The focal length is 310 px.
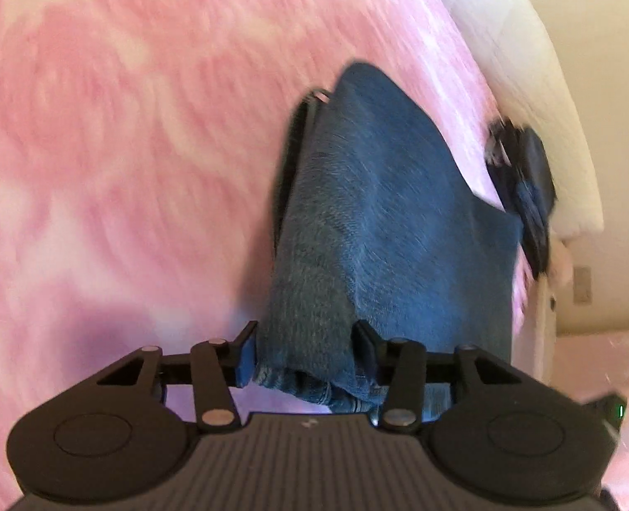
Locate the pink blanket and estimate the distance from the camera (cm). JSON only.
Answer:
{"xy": [128, 176], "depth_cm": 14.2}

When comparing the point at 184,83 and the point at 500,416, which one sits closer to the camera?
the point at 500,416

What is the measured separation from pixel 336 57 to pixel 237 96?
5.23 inches

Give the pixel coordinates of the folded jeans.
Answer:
(382, 238)

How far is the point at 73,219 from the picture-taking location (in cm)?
12.0

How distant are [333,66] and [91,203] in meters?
0.242

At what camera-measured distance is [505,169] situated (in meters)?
0.548

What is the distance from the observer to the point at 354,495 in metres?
0.040

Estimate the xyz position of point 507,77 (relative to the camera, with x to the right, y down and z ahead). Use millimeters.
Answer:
(583, -542, 679)

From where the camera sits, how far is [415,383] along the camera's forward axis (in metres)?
0.075

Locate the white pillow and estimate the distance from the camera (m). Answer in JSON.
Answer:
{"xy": [536, 114], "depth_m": 0.684}

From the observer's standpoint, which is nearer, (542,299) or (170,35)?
(170,35)

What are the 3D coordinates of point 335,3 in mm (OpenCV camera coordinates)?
(25, -297, 271)

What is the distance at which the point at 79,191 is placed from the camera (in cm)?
12.3

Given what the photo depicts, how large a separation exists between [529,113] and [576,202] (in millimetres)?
329

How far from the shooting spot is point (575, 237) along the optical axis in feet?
2.512

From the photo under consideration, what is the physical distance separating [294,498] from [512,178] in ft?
2.295

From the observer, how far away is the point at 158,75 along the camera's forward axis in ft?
0.504

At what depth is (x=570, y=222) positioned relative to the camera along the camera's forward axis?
75.4 cm

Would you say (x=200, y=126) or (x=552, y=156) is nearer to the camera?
(x=200, y=126)
